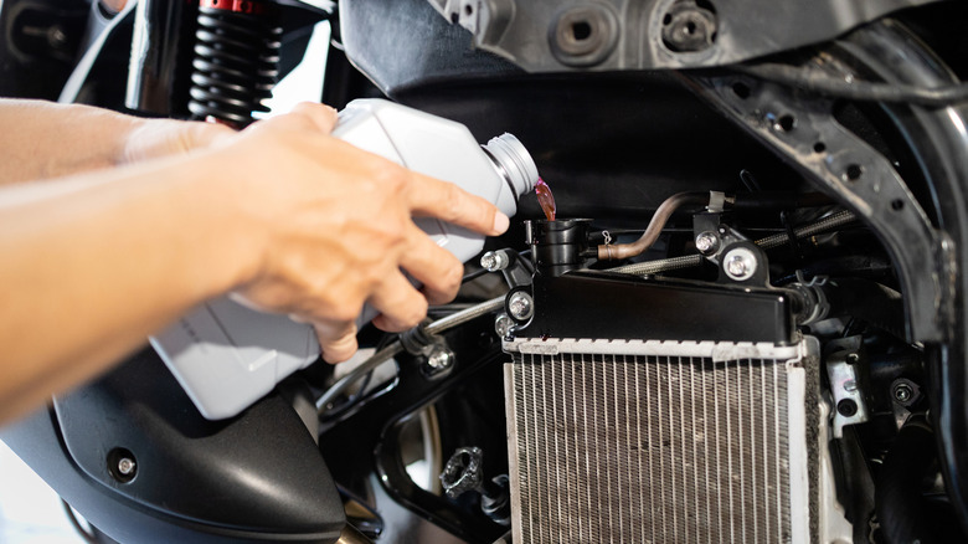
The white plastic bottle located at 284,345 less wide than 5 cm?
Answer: No.
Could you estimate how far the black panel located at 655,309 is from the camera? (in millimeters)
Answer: 662 mm.
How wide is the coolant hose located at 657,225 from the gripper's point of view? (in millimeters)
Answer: 11 mm.
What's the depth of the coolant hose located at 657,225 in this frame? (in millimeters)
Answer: 700 mm.
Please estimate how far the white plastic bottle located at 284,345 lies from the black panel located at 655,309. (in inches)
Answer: 8 in.
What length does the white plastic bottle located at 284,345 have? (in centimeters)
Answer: 23 cm.
